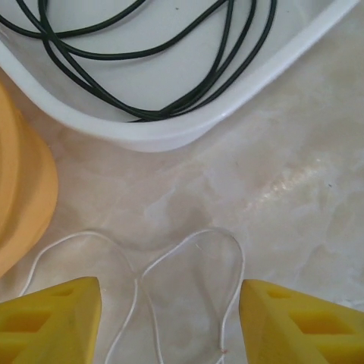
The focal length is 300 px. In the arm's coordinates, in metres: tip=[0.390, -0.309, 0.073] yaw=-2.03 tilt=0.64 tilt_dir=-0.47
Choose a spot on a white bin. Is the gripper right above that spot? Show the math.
White bin: at (180, 135)
Where the gripper would land: (169, 273)
Error right in the picture ~ 0.003 m
Error up in the picture ~ 0.048 m
Picture right, in the arm's axes = (cos(yaw), sin(yaw)) = (cos(-2.03), sin(-2.03)) = (-0.443, -0.896)
Picture up, in the arm's axes = (-sin(yaw), cos(yaw)) = (0.896, -0.443)
Move = error right * picture right + error up * picture up = 0.003 * (-0.443, -0.896) + 0.048 * (0.896, -0.443) = (0.042, -0.024) m
New position = tip + move = (0.390, -0.309) + (0.042, -0.024) = (0.432, -0.333) m
Distance to move = sqrt(0.042**2 + (-0.024)**2) = 0.048 m
Lined up (within 0.02 m)? 0.048 >= 0.02, so no
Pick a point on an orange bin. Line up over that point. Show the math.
Orange bin: at (13, 174)
Where the gripper would land: (169, 273)
Error right in the picture ~ -0.048 m
Error up in the picture ~ 0.036 m
Picture right, in the arm's axes = (cos(yaw), sin(yaw)) = (cos(-2.03), sin(-2.03)) = (-0.443, -0.896)
Picture up, in the arm's axes = (-sin(yaw), cos(yaw)) = (0.896, -0.443)
Move = error right * picture right + error up * picture up = -0.048 * (-0.443, -0.896) + 0.036 * (0.896, -0.443) = (0.054, 0.027) m
New position = tip + move = (0.390, -0.309) + (0.054, 0.027) = (0.444, -0.282) m
Distance to move = sqrt(0.054**2 + 0.027**2) = 0.060 m
Lined up already (within 0.02 m)? 0.060 >= 0.02, so no
